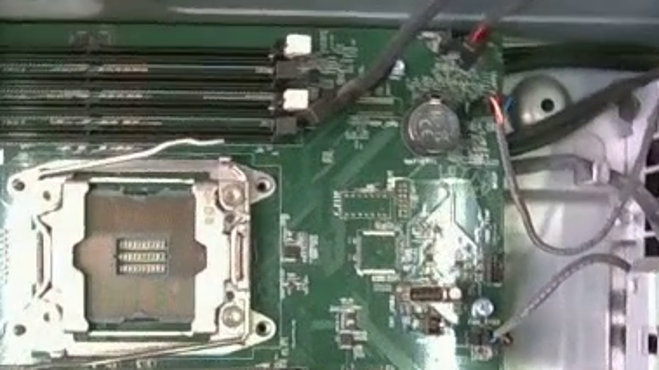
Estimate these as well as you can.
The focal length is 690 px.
After a pan to centre the processor socket that stops halfway, on which side of centre does the processor socket remain, right or left? Answer: left
In an upside-down mirrored copy of this picture, flipped only top to bottom, which half holds the processor socket: right or left? Answer: left
Sweeping sideways from the photo's centre, which direction gets you to the edge without ever passing the motherboard located at column 72, row 282, left or right? Answer: right
If the right half of the photo were blacked out, could you still see the part of the motherboard located at column 72, row 282? Answer: yes
